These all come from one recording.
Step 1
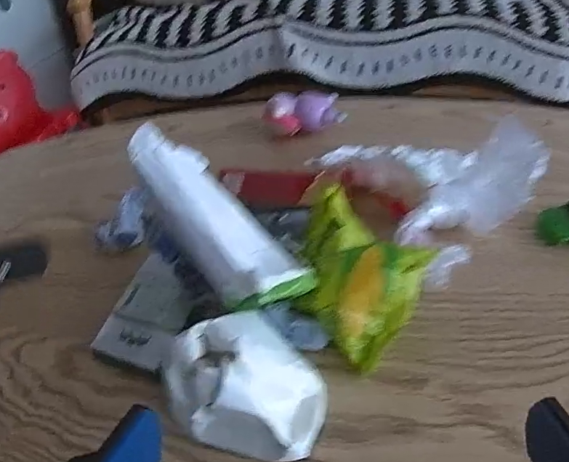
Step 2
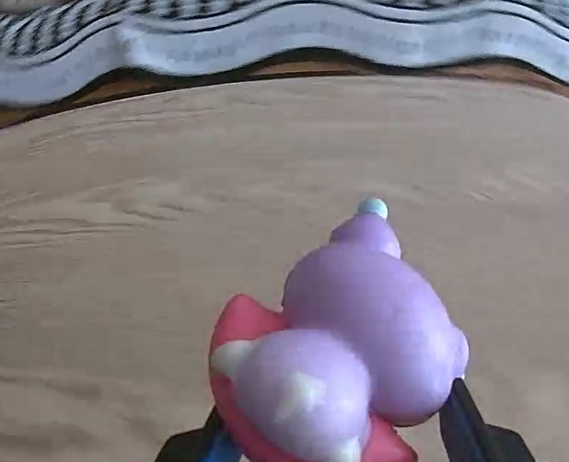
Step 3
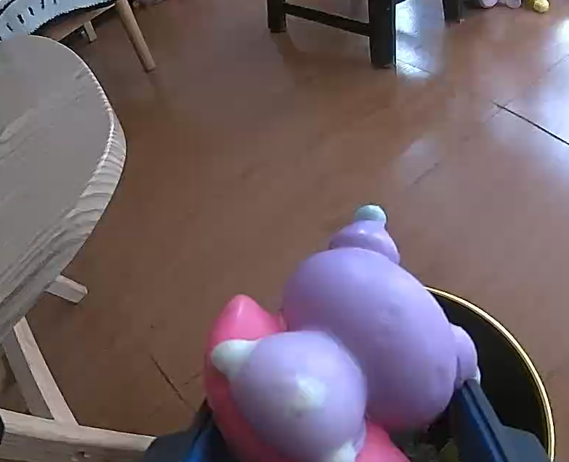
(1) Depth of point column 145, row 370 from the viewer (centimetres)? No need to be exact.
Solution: 64
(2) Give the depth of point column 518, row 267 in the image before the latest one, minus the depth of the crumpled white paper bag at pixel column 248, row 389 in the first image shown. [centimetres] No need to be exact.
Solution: 6
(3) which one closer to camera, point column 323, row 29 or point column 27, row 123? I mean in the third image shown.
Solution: point column 27, row 123
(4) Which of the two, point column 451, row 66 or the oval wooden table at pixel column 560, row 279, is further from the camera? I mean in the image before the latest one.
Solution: point column 451, row 66
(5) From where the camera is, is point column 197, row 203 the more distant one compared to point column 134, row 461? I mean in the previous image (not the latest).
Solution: yep
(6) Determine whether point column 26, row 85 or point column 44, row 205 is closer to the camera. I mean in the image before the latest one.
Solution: point column 44, row 205
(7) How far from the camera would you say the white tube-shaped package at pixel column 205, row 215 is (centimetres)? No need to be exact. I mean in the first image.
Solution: 22
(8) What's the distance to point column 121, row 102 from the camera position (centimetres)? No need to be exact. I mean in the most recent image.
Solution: 115
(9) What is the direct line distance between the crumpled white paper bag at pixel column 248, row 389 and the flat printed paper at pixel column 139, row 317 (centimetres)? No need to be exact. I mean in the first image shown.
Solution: 12
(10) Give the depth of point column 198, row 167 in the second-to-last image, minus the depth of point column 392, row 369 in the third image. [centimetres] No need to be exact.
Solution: 26
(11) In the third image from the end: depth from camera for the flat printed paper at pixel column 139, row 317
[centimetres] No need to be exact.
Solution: 27
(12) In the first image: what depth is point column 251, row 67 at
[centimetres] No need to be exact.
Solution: 96
